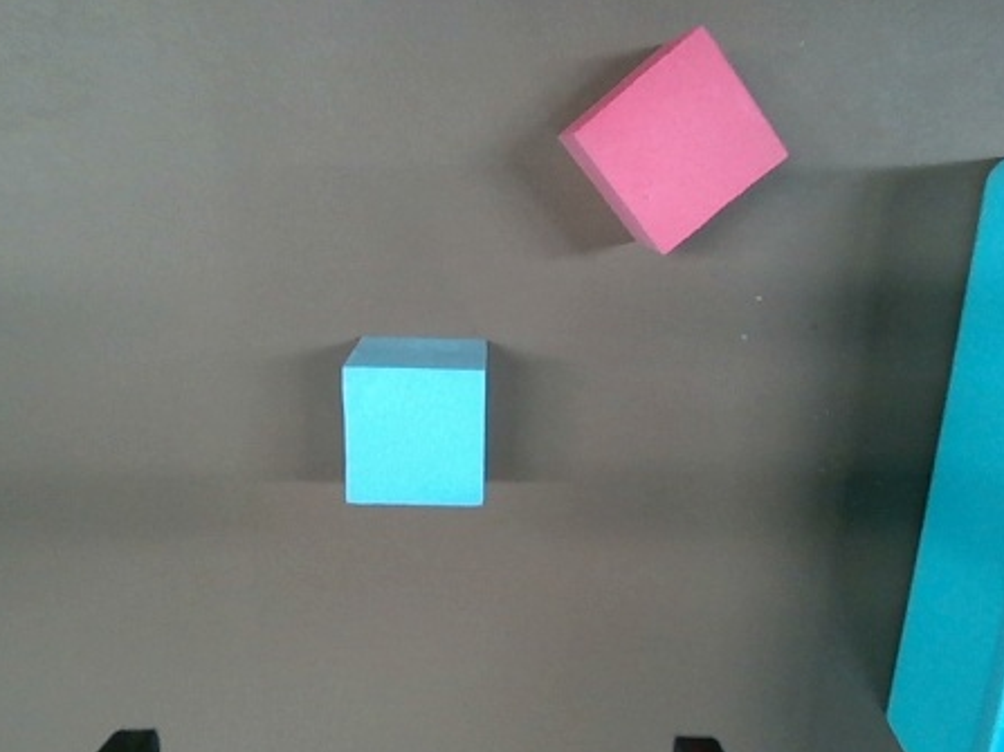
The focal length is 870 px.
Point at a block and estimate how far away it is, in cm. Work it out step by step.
Location: (679, 138)
Edges: (605, 197), (744, 86)
Span in the image = √((744 - 605)² + (197 - 86)²) = 178 px
True span ≈ 6.5 cm
Distance = focal length · true span / span in the image = 870 · 6.5 / 178 = 31.8 cm
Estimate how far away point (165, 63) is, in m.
0.37
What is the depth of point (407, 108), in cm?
37.7
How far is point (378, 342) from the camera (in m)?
0.40
